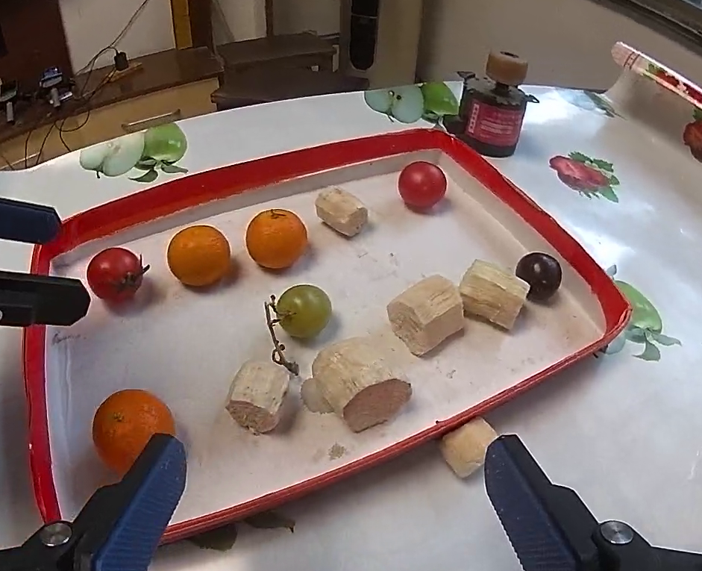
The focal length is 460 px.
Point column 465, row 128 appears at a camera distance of 37.5 centimetres.
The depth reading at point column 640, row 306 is 26.3 centimetres.
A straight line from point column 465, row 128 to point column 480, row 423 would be 27.9 centimetres long.
